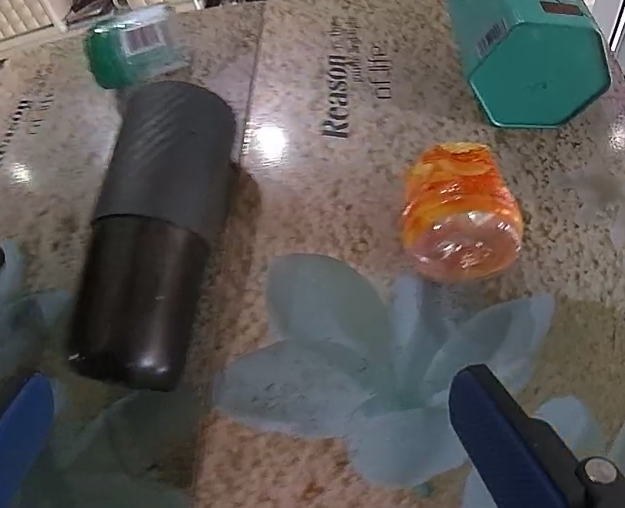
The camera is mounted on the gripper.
1. Give me the depth of the teal hexagonal box at column 528, row 49. Give it in m. Number only.
0.250
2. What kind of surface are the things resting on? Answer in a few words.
A speckled, stone-look surface with printed flowers
3. Distance of the spot at column 127, row 45 from the lens? Give it in m. Number only.
0.336
4. Guess how far the orange jar at column 463, row 211 is from the lens. Give it in m. Number only.
0.223
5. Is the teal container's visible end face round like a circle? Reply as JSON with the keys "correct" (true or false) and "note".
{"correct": false, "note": "The visible end face of the teal container is hexagonal, not round."}
6. camera to the tall black tumbler at column 158, row 235 distance pls
Give it in m. Number only.
0.237
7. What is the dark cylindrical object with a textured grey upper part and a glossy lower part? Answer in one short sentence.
It looks like a black flask or tumbler lying on its side.
